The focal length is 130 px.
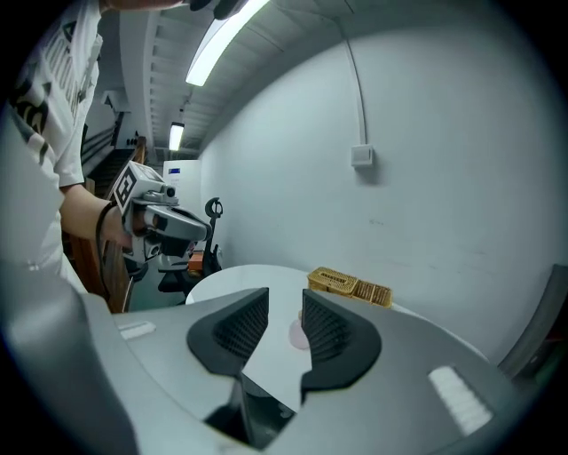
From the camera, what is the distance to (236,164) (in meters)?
1.280

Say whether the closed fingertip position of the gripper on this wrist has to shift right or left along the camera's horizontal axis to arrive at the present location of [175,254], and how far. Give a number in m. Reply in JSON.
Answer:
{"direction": "left", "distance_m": 0.188}

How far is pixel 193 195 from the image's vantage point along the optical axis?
2592 millimetres

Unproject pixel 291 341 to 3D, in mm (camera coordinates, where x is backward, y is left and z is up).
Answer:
(-309, -19, -330)

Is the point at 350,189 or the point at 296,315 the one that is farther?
the point at 350,189

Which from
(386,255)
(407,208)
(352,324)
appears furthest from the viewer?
(386,255)

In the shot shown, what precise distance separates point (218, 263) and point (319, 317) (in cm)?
134.4

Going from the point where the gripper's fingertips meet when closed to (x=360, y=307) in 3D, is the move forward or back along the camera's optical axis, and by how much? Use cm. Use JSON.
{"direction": "back", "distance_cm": 3.3}

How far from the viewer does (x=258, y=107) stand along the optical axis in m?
0.970

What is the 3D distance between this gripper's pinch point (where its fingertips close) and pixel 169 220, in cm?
18.1

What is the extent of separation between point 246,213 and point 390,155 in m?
1.102

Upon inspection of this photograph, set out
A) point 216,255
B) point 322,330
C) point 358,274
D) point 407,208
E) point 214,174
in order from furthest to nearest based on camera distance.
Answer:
point 214,174 → point 216,255 → point 358,274 → point 407,208 → point 322,330

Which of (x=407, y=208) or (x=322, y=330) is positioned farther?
(x=407, y=208)

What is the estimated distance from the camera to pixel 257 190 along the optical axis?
1.028 m

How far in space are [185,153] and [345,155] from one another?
3930 millimetres

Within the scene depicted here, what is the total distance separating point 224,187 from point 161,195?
1519 mm

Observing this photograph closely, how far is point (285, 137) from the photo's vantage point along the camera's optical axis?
30.76 inches

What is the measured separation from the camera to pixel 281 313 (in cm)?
42.0

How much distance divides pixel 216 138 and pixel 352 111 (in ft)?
7.011

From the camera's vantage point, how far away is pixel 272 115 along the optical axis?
2.782 ft

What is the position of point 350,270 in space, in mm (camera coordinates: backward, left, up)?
(-560, -297, -208)

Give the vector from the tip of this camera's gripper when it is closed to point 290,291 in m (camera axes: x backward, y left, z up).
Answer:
(-0.443, -0.032, -0.235)

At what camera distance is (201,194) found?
100.29 inches

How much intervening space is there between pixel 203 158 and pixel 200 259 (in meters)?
2.343

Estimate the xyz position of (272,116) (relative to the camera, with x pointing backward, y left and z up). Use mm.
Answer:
(-853, 98, 815)

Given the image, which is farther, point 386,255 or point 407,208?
point 386,255

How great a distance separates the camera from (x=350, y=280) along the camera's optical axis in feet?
1.543
